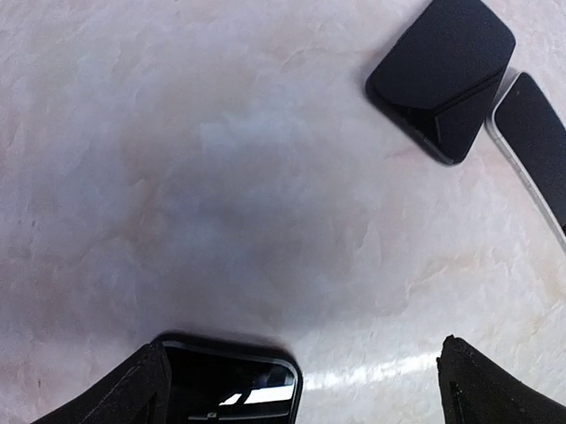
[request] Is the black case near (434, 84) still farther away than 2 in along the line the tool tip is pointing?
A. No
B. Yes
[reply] B
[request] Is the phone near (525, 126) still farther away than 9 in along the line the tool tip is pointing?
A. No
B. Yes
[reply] A
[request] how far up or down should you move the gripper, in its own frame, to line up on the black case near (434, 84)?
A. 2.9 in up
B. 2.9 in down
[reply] A
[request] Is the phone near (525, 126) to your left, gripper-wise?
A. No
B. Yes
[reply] A
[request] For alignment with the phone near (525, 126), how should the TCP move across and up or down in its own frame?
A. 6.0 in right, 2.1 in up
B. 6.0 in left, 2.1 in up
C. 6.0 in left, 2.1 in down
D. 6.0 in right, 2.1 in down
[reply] A
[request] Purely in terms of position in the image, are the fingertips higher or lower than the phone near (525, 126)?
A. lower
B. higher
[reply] A
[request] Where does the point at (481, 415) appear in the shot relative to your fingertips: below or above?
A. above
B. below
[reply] B
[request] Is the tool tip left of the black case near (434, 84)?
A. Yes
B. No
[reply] A
